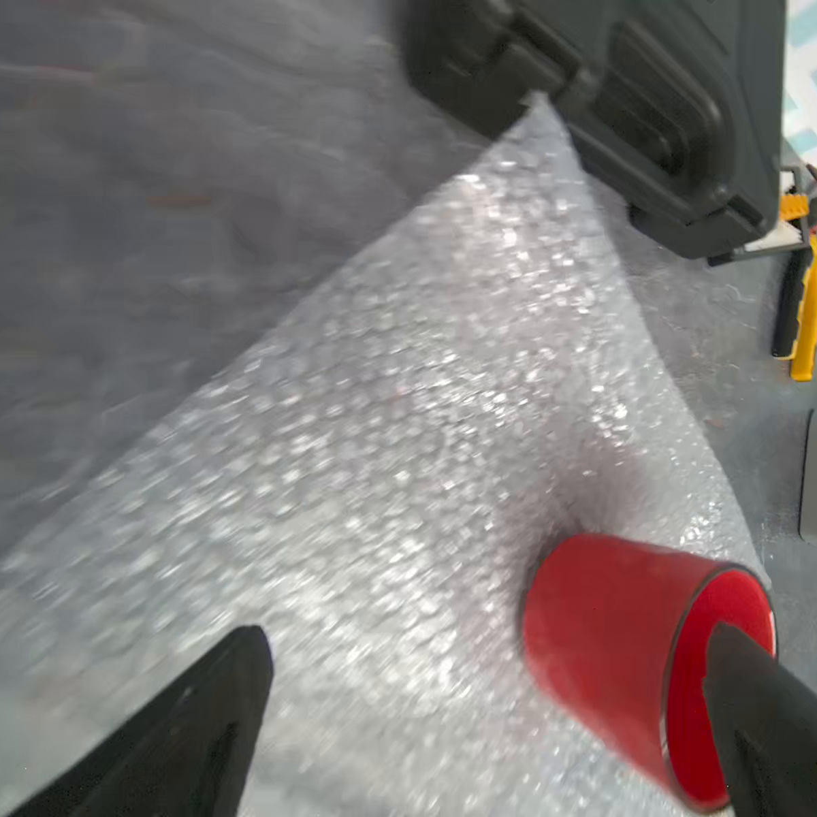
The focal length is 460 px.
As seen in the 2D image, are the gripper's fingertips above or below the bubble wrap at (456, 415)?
below
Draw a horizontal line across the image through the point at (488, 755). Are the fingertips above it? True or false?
true
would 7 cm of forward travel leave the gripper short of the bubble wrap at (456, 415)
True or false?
true
